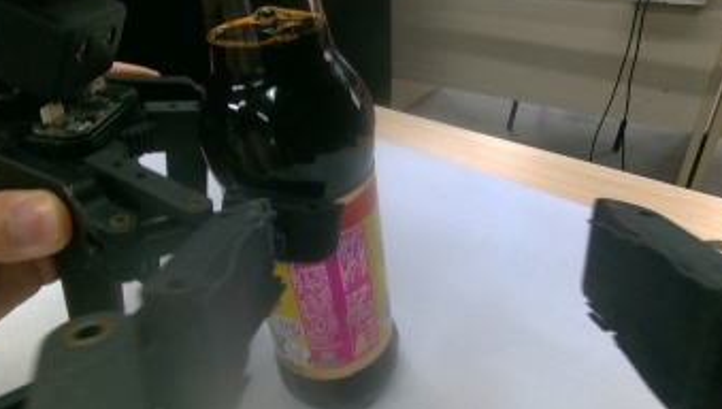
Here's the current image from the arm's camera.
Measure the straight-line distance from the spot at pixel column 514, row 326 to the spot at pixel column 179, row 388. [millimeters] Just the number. 240
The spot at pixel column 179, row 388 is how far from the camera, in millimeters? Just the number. 70
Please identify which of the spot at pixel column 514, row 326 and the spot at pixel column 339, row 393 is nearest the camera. spot at pixel column 339, row 393
